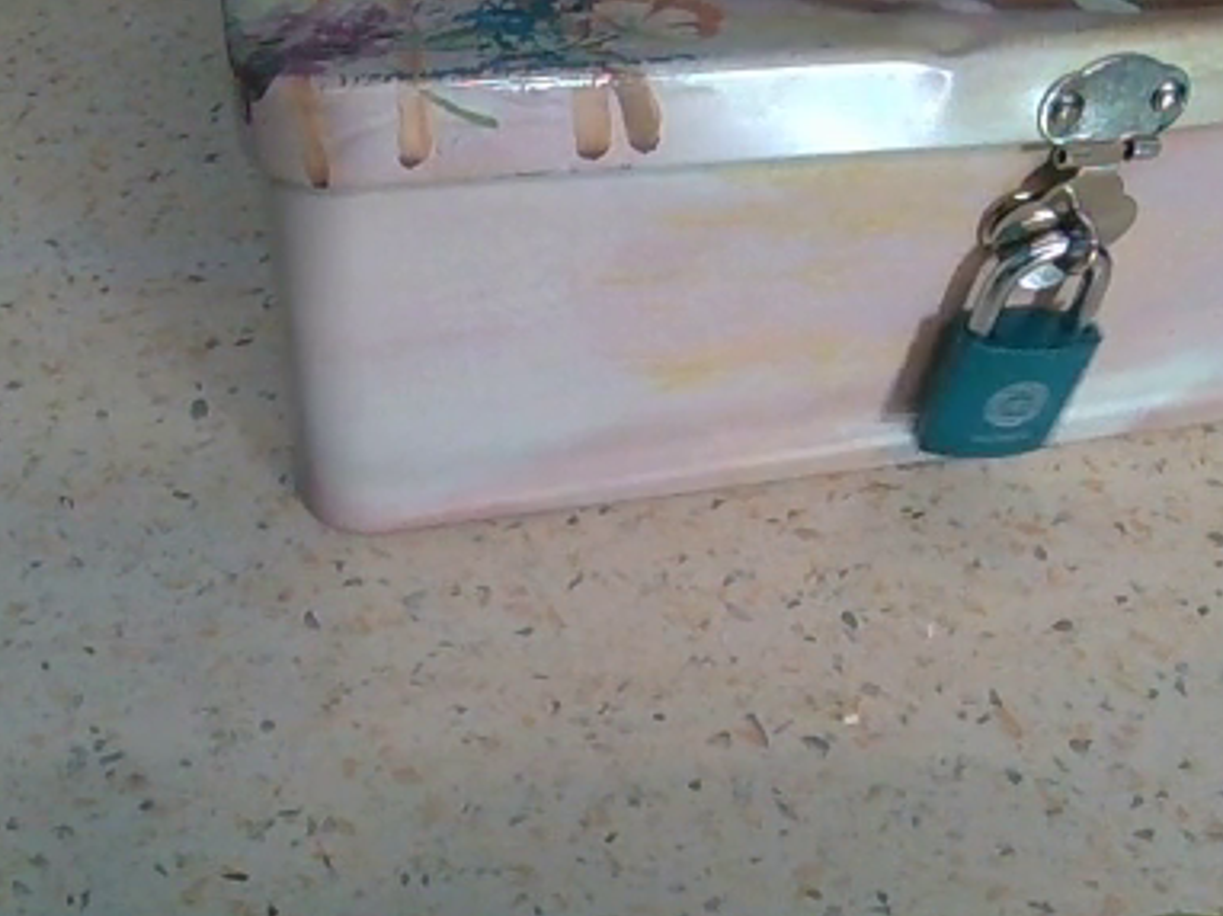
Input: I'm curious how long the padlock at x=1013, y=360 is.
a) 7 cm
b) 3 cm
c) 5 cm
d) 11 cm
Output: c
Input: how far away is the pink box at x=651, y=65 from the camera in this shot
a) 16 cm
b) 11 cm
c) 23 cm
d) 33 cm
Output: a
